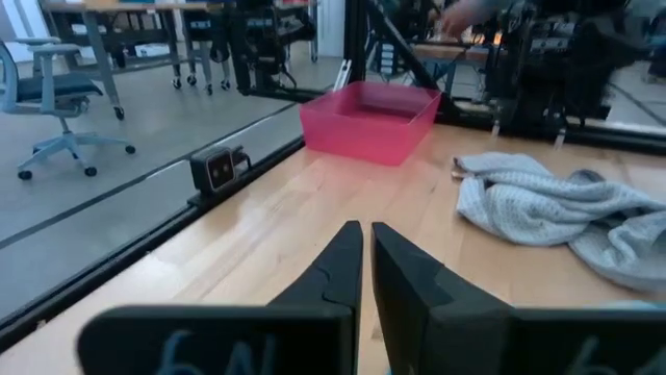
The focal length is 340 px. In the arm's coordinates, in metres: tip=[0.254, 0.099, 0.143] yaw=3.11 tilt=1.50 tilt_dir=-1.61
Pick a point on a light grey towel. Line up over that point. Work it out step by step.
Light grey towel: at (542, 209)
Where the gripper would land: below the picture
Offset right in the picture ≈ 0.226 m
Offset up in the picture ≈ 0.237 m
Picture right, in the arm's axes = (cos(yaw), sin(yaw)) = (cos(3.11), sin(3.11)) = (-1.000, 0.032)
Picture up, in the arm's axes = (-sin(yaw), cos(yaw)) = (-0.032, -1.000)
Move = offset right · picture right + offset up · picture up = 0.226 · (-1.000, 0.032) + 0.237 · (-0.032, -1.000) = (-0.234, -0.230) m
New position = tip + move = (0.254, 0.099) + (-0.234, -0.230) = (0.020, -0.131) m
Length of the move = √((-0.234)² + (-0.230)²) = 0.328 m
Lined up already (within 0.02 m)? 0.328 ≥ 0.02, so no
